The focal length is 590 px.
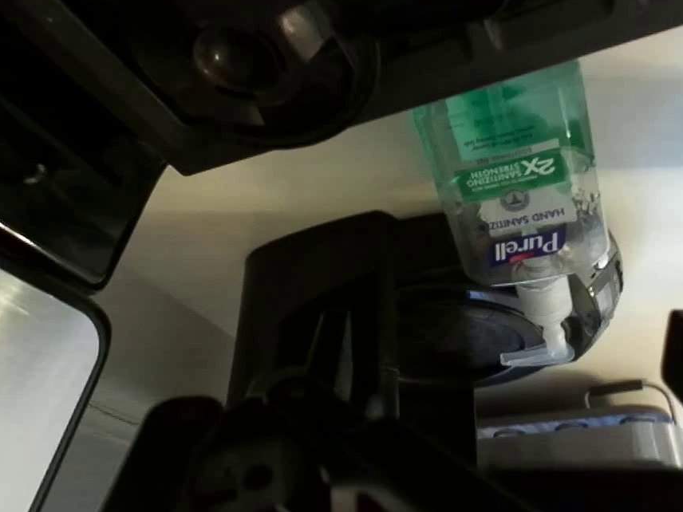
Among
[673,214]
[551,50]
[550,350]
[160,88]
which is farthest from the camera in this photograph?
[550,350]

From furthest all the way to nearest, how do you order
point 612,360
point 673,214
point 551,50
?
1. point 612,360
2. point 673,214
3. point 551,50

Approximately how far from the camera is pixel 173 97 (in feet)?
0.832

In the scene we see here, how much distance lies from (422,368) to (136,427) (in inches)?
8.09

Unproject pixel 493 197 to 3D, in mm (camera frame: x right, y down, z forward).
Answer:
(69, -26, 259)

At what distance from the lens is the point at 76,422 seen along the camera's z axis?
238 mm

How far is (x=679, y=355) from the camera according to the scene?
144 millimetres

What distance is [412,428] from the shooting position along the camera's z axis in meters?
0.094

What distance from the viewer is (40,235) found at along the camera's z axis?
0.273 metres

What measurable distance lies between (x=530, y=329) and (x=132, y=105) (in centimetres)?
26.2

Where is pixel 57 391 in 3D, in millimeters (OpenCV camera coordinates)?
(-105, 51, 230)

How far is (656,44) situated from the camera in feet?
0.801

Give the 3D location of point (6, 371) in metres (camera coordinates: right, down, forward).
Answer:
(-0.114, 0.040, 0.214)

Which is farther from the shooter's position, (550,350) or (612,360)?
(612,360)

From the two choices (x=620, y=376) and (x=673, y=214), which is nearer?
(x=673, y=214)

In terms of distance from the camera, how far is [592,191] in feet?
0.849

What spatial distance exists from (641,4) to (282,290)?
0.843ft

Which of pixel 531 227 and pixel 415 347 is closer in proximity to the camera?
pixel 531 227

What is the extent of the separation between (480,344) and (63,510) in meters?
0.279

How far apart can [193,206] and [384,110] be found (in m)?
0.166

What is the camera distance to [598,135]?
0.959 feet

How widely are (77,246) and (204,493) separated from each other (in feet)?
0.723

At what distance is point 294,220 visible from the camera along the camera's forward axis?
14.81 inches
